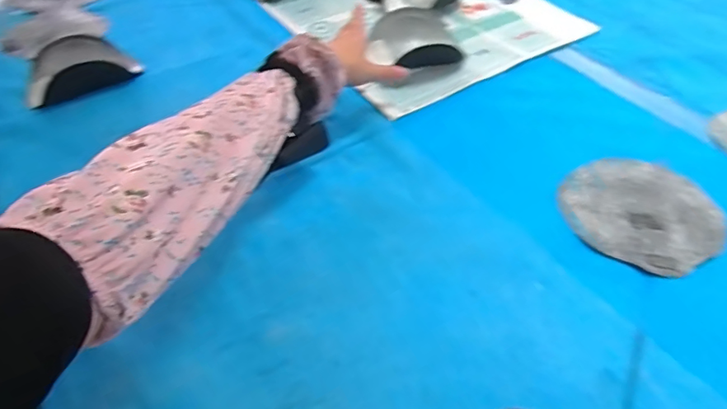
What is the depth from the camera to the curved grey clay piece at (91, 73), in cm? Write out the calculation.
Edges: (25, 103), (139, 64)
True size across the view ≈ 17.3 cm
Apparent size = √((139 - 25)² + (103 - 64)²) = 120 px
Focal length ≈ 480 px
Depth = focal length × true size / apparent size = 480 × 17.3 / 120 = 69.2 cm
